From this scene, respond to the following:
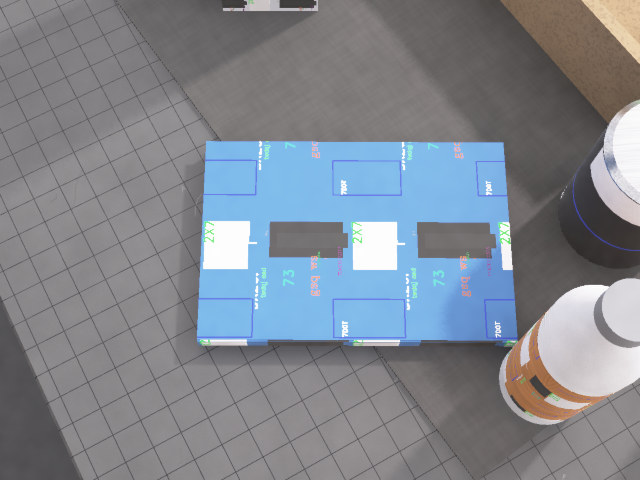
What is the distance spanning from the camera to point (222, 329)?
57.8cm

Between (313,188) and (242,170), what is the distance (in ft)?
0.164

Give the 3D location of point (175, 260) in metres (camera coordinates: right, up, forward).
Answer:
(-0.097, -0.014, 0.609)

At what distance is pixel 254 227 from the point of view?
601 millimetres

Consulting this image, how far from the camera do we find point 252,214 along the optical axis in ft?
1.982

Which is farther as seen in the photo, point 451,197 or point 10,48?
point 10,48

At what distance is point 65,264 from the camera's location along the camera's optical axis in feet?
1.994

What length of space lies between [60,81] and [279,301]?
23.3 cm

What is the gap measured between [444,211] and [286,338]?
0.446ft

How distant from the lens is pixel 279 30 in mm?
666

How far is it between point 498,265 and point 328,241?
0.113 meters

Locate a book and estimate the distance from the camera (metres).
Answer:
(355, 245), 0.597 metres

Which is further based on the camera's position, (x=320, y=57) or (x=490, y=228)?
(x=320, y=57)

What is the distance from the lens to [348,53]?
2.166 ft

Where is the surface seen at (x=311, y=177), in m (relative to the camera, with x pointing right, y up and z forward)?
(-0.006, 0.042, 0.613)

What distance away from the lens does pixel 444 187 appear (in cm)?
61.2

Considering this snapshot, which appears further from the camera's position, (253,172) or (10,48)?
(10,48)

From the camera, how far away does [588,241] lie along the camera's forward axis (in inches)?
22.95
